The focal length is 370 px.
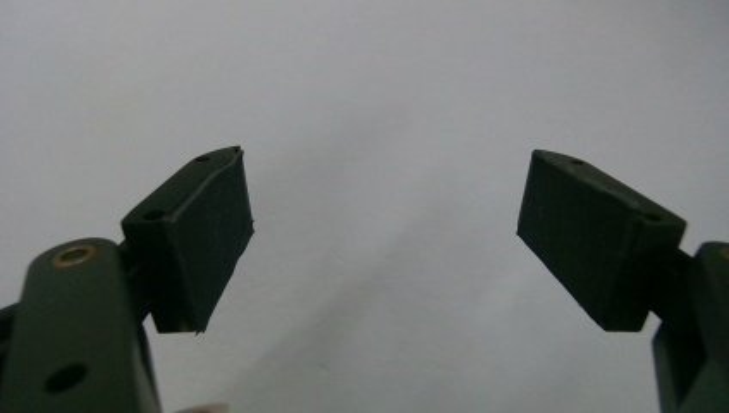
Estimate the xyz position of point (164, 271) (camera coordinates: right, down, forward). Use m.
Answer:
(-0.039, 0.012, 0.072)

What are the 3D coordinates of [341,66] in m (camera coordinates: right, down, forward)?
(-0.014, -0.082, 0.216)

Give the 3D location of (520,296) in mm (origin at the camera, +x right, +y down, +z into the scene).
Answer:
(62, 36, 149)

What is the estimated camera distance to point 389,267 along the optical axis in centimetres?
15.7

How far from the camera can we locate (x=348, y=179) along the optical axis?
17.9cm

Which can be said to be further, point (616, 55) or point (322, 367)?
point (616, 55)

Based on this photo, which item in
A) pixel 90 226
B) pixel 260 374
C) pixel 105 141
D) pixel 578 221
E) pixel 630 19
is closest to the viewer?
pixel 578 221

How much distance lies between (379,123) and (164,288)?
0.143 metres

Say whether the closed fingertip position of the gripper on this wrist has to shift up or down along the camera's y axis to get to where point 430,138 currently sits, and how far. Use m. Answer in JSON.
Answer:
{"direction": "up", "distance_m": 0.030}

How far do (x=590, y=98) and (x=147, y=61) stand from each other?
257 millimetres

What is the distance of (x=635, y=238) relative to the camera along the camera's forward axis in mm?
72

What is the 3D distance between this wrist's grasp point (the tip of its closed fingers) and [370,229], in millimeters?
60

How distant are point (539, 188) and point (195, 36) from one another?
231 millimetres

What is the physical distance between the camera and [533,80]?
7.99 inches

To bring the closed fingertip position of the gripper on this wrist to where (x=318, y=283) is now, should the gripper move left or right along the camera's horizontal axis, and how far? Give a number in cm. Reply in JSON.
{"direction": "left", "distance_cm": 2.4}

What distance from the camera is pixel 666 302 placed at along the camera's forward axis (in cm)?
7.2

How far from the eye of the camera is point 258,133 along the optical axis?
196mm

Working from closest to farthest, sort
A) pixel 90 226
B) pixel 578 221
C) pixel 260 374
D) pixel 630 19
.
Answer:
pixel 578 221
pixel 260 374
pixel 90 226
pixel 630 19

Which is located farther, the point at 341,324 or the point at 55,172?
the point at 55,172

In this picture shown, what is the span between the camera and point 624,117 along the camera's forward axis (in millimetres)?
188

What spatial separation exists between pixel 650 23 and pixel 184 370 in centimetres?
30.3

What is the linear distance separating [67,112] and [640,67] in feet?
1.054

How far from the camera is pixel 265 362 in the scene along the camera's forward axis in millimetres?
142

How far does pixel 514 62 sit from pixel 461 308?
14.4 centimetres

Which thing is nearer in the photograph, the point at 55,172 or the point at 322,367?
the point at 322,367

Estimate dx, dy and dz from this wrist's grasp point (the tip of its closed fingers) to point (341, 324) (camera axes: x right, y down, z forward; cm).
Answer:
(-1.4, 5.1, 4.0)

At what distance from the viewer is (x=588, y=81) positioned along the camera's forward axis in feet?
0.658
